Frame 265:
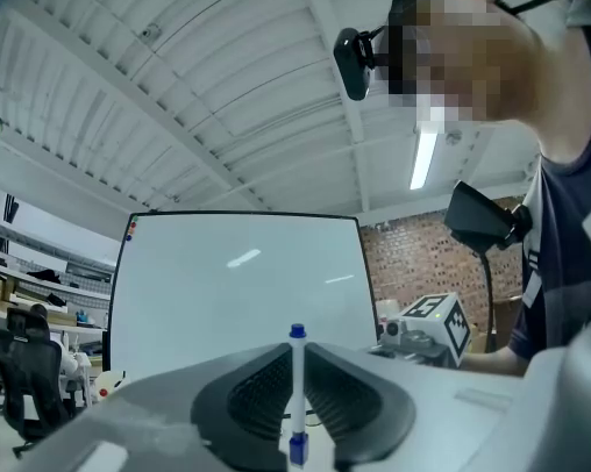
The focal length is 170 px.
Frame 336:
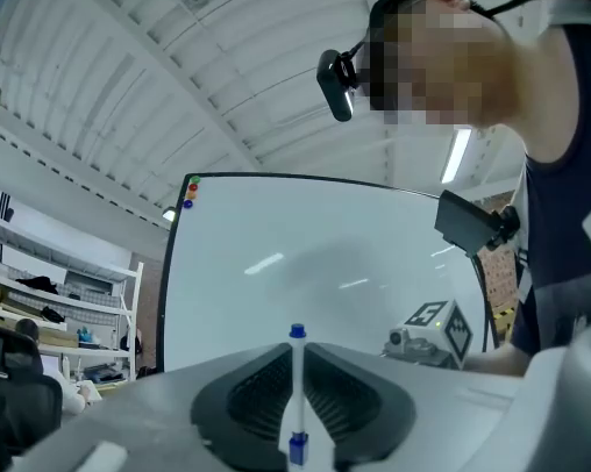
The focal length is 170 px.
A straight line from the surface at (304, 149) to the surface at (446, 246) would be 1.55 meters long.
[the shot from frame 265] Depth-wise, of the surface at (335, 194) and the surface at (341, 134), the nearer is the surface at (341, 134).
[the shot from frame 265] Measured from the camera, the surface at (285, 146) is 1.72 meters away.
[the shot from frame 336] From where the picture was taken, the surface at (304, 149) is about 1.72 meters away.
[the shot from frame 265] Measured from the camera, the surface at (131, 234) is 0.62 meters away.
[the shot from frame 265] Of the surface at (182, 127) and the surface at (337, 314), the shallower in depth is the surface at (337, 314).
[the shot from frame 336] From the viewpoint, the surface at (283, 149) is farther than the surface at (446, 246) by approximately 1.10 meters.
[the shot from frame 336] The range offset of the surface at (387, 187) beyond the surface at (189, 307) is 0.35 meters.
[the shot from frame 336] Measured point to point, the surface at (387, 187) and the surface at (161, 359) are 0.90 meters apart.
